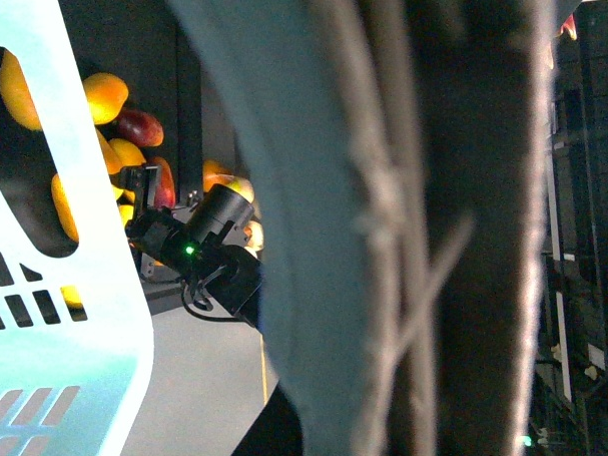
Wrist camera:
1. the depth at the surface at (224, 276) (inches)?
17.0in
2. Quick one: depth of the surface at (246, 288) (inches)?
16.7in
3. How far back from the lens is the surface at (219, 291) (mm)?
430mm
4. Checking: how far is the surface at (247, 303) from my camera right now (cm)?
41.8cm
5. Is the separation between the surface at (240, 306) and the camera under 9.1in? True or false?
False
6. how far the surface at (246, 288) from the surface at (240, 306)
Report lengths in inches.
0.8in
